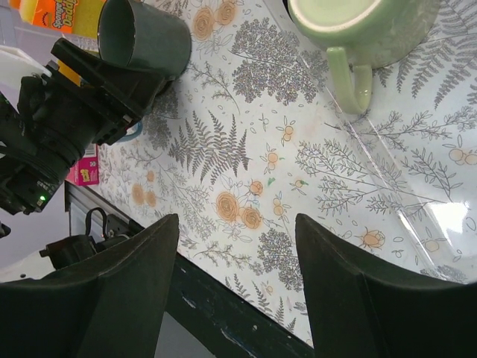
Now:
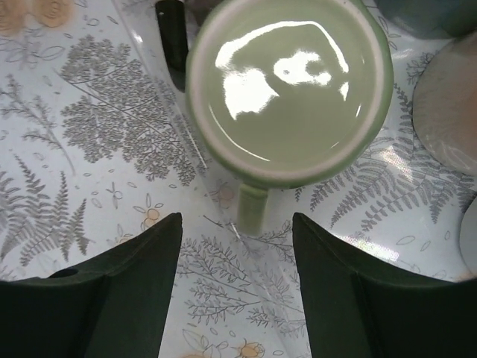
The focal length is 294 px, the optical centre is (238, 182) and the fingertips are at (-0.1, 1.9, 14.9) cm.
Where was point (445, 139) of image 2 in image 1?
out of view
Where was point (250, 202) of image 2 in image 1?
[336, 63]
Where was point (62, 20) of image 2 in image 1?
[231, 18]
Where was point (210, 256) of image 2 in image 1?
[331, 155]
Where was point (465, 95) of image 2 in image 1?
out of view
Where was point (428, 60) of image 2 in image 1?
out of view
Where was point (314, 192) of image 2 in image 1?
[414, 81]
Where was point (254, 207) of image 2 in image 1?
[339, 68]
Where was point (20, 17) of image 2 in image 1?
[211, 25]
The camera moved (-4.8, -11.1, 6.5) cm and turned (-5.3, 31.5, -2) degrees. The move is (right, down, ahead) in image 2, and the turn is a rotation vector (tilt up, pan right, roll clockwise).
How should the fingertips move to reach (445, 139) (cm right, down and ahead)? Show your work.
Same point in image 1: out of view, so can't triangulate
Depth by eye: about 15.7 cm
Right of the camera = (x - centre x) * depth / focal length = (445 - 238) * 15.7 / 294 = 11.1 cm
Down from the camera = (y - centre y) * depth / focal length = (139 - 182) * 15.7 / 294 = -2.3 cm
From the fingertips = (right, down, depth) - fingertips = (11.1, -2.3, 15.7) - (-0.1, 1.9, 14.9) = (11.2, -4.2, 0.8) cm
Would closing now pinch that exact spot? no
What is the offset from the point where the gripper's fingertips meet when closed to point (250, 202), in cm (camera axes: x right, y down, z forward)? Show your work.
Same point in image 1: (336, 63)
Lens distortion: small
Without the rotation = (336, 63) rotated by (5.3, -31.5, 2) degrees = (175, 35)
Parallax in y = 35 - 202 = -167 px
Pixels from centre = 35 - 182 = -147 px
Depth = (focal length * move down - pixels from centre * move ahead) / parallax = (294 * (-11.1) - (-147) * 6.5) / (-167) = (-3263.4 - (-955.5)) / (-167) = -2307.9 / (-167) = 13.8 cm
Right of the camera = (x - centre x) * depth / focal length = (250 - 238) * 13.8 / 294 = 0.6 cm
Down from the camera = (y - centre y) * depth / focal length = (202 - 182) * 13.8 / 294 = 0.9 cm
From the fingertips = (right, down, depth) - fingertips = (0.6, 0.9, 13.8) - (-0.1, 1.9, 14.9) = (0.7, -1.0, -1.1) cm
Would closing now pinch that exact spot? maybe
